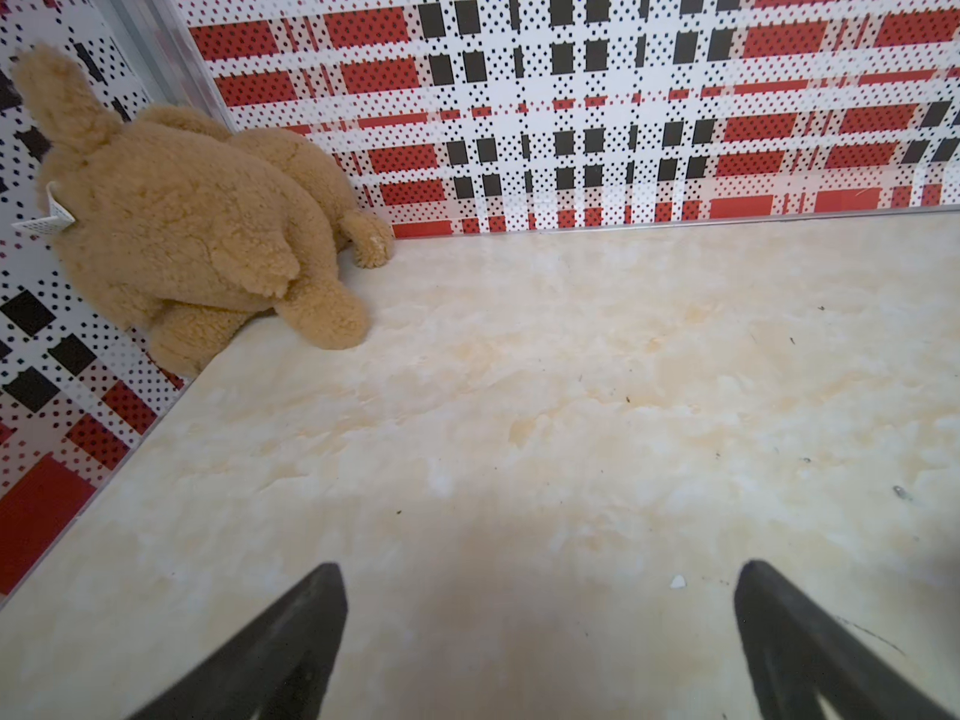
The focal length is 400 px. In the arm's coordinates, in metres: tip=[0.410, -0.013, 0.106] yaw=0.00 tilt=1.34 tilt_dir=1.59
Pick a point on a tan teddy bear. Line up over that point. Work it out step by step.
Tan teddy bear: pixel (194, 219)
Spot straight below the gripper: (553, 691)
Offset right in the image ≈ -0.195 m
Offset up in the image ≈ 0.184 m
Image right, in the arm's axes = (cos(yaw), sin(yaw)) = (cos(0.00), sin(0.00)) = (1.000, 0.000)
Image up, in the arm's axes = (-sin(yaw), cos(yaw)) = (0.000, 1.000)
Move = offset right · image right + offset up · image up = -0.195 · (1.000, 0.000) + 0.184 · (0.000, 1.000) = (-0.195, 0.184) m
Goal = tip + move = (0.410, -0.013) + (-0.195, 0.184) = (0.215, 0.171) m
Length of the move = √((-0.195)² + 0.184²) = 0.268 m
Lined up before moving (within 0.02 m)? 0.268 ≥ 0.02, so no
